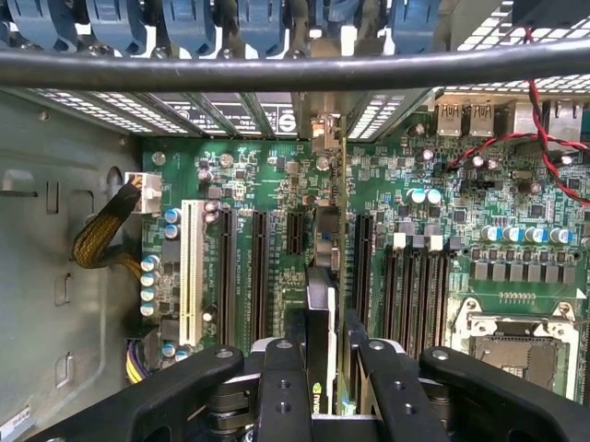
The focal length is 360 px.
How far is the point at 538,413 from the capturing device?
75 mm

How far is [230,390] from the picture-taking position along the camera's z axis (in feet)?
0.318

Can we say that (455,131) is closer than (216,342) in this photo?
Yes

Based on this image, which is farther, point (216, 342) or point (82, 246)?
point (216, 342)

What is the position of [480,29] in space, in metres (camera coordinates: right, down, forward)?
(0.059, -0.062, 0.114)

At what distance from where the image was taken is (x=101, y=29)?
98 mm

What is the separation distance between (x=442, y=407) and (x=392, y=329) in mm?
125

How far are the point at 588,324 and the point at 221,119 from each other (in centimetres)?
24.4

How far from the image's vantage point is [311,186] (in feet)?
0.719

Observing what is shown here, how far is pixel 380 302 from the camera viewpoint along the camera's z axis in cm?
22.1

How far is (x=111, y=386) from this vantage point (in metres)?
0.210

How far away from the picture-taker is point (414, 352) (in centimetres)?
21.9

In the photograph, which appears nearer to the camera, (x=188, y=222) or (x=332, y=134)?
(x=332, y=134)

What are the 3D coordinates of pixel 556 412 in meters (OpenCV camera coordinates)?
(0.055, 0.039, 0.075)

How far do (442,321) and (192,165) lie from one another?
0.178m

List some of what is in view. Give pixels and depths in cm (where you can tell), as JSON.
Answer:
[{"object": "gpu", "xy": [320, 305]}, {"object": "motherboard", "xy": [267, 176], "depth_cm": 22.0}]

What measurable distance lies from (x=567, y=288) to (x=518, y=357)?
51mm

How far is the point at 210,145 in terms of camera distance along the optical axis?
0.723 ft
